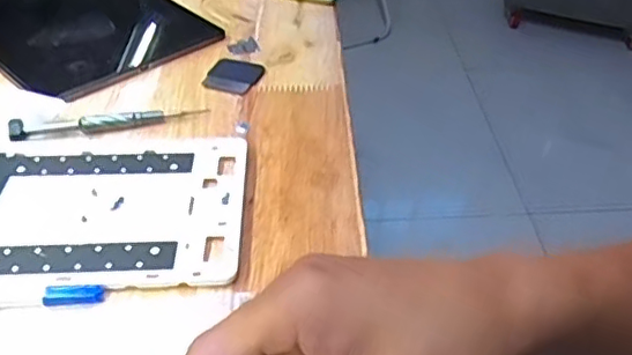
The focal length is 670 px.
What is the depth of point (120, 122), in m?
0.452
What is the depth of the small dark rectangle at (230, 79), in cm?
52.1
